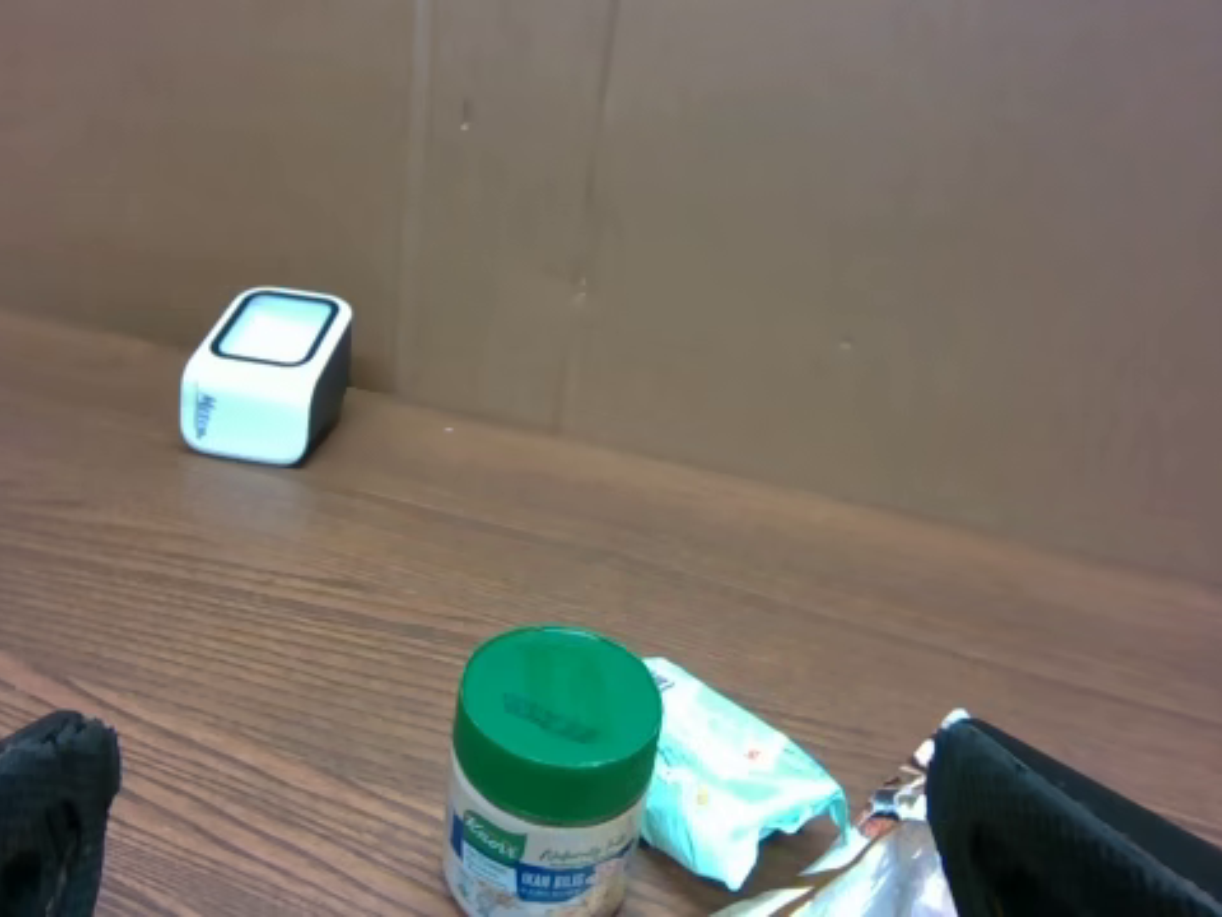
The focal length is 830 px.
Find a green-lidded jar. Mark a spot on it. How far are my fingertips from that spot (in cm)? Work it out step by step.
Where the fingertips would meet: pixel (535, 758), depth ~ 9.5 cm
Green-lidded jar: pixel (558, 709), depth ~ 25.1 cm
Forward = object depth - fingertip depth = 25.1 - 9.5 = 15.6 cm
Right of the fingertips ~ 0.7 cm
Down from the fingertips ~ 4.2 cm
Straight-line distance = sqrt(forward**2 + right**2 + down**2) = sqrt(15.6**2 + 0.7**2 + 4.2**2) = 16.2 cm
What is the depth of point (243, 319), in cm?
58.2
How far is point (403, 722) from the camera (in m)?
0.354
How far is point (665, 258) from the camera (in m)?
0.589
